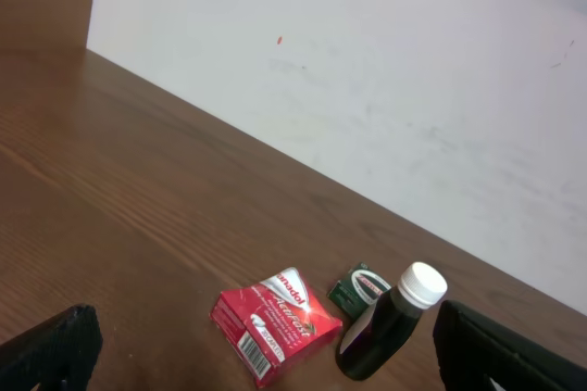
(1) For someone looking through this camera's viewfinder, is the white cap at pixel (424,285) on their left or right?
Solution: Right.
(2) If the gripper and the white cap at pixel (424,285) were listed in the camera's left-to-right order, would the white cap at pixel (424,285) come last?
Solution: Yes.
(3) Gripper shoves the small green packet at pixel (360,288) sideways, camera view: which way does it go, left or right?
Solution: Right.
